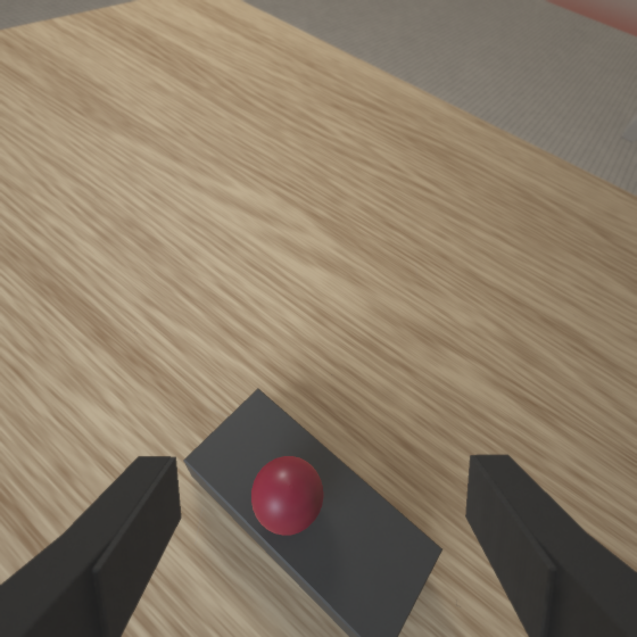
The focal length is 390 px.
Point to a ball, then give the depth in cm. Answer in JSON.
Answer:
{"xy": [287, 495], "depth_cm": 14.4}

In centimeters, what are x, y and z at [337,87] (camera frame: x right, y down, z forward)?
(2.2, -27.4, 45.9)

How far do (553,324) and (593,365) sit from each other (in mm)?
39

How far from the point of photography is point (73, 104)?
0.36m

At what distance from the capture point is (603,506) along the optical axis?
224 mm

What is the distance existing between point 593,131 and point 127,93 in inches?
96.57

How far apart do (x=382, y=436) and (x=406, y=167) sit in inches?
10.84

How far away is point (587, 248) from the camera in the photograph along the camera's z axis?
357mm

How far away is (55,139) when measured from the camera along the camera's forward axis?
0.33 meters

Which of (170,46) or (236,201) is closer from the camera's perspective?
(236,201)

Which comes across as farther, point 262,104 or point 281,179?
point 262,104

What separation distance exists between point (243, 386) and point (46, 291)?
14.3 cm

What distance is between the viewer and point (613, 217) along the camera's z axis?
392 millimetres

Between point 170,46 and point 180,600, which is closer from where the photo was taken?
point 180,600

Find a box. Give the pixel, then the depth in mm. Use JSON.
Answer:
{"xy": [348, 532], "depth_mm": 166}

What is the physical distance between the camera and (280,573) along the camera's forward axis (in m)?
0.18

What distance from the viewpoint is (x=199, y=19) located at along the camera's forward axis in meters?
0.51

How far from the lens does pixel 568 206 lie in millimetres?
391

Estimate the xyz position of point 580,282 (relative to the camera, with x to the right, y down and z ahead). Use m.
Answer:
(0.223, -0.030, 0.329)
